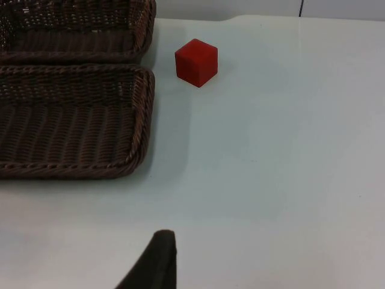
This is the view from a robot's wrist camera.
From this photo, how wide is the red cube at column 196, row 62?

8.0 cm.

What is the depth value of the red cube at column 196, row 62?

55.9 cm.

